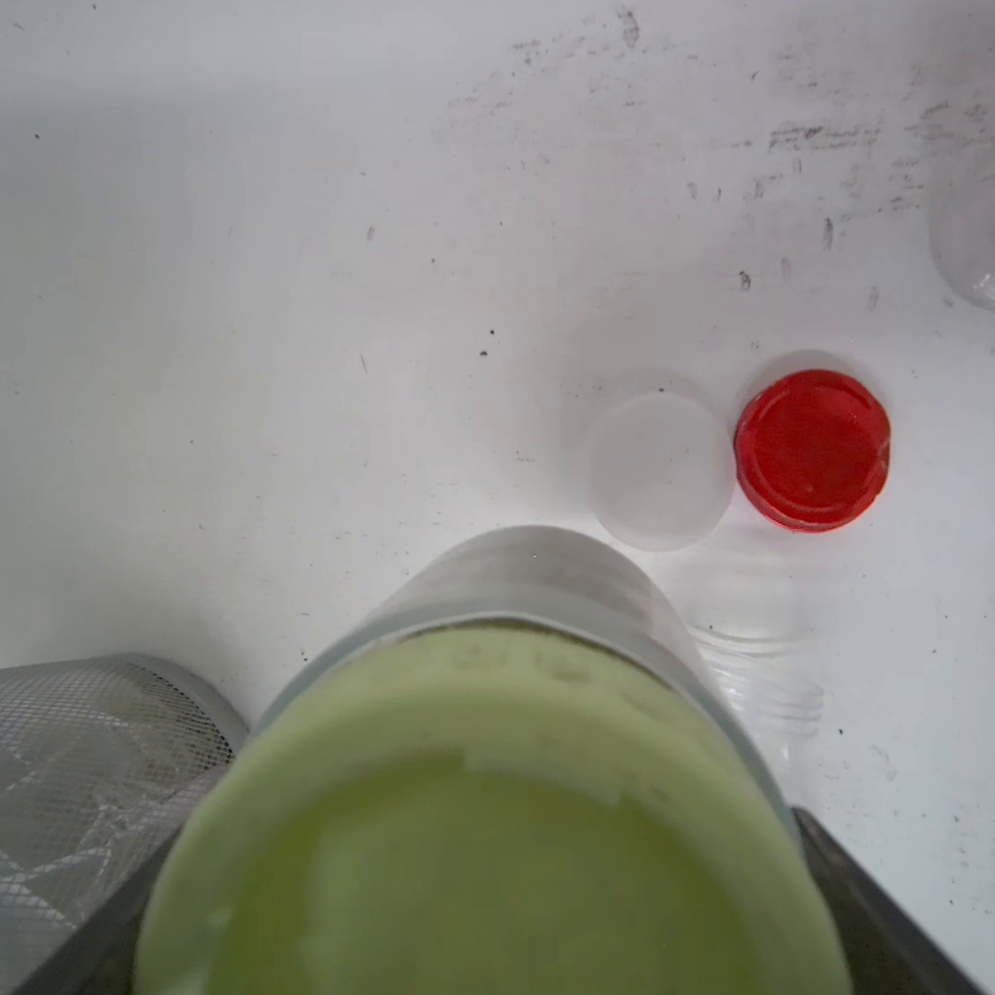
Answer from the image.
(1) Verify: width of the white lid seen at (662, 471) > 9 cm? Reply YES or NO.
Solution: NO
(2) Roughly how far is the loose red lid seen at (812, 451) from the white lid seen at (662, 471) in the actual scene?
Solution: 6.2 cm
